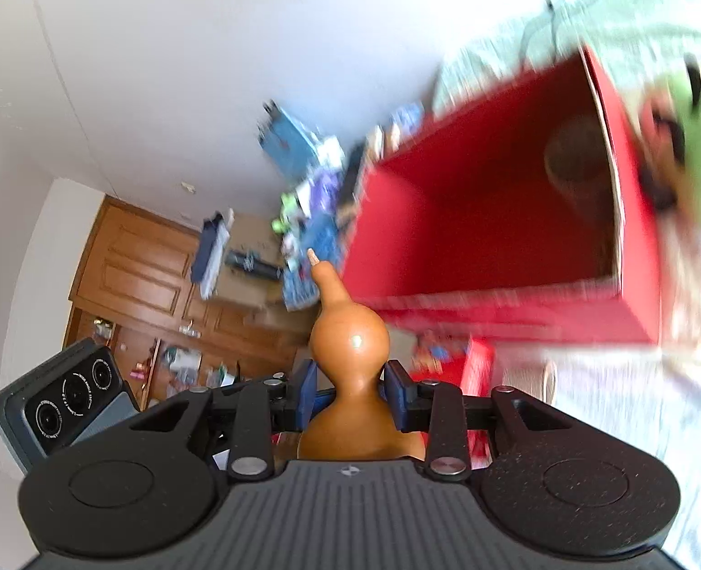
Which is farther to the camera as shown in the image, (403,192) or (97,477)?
(403,192)

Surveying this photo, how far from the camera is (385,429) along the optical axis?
0.112 m

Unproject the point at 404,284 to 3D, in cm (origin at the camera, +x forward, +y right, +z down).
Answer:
(36.3, 5.8, -0.1)

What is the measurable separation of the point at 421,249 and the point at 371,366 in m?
0.265

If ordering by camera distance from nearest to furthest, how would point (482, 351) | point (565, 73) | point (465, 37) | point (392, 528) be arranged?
point (392, 528) < point (565, 73) < point (482, 351) < point (465, 37)

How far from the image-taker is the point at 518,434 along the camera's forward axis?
0.062 meters

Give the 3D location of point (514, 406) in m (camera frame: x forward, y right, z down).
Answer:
(0.078, 0.043, 0.032)

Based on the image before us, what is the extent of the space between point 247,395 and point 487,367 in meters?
0.256

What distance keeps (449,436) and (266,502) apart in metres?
0.042

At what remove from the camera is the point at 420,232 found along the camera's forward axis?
37.0 cm

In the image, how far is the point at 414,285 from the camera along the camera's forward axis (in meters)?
0.367

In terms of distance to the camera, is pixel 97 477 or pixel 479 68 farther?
pixel 479 68

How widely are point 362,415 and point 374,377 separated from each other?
0.016 metres

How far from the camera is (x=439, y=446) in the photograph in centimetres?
6.3

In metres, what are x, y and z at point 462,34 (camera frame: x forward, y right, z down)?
(0.438, 0.188, -0.428)

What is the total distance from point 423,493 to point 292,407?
0.056m

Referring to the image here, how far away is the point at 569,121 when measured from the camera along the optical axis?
0.618 feet

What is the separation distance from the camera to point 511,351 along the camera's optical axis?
27.4 cm

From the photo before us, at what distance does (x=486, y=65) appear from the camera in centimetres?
46.7

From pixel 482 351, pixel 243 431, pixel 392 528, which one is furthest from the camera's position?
pixel 482 351

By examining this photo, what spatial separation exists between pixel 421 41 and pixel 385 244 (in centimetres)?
40.5

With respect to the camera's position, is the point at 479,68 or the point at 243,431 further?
the point at 479,68

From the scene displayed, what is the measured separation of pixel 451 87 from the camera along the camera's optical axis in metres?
0.527
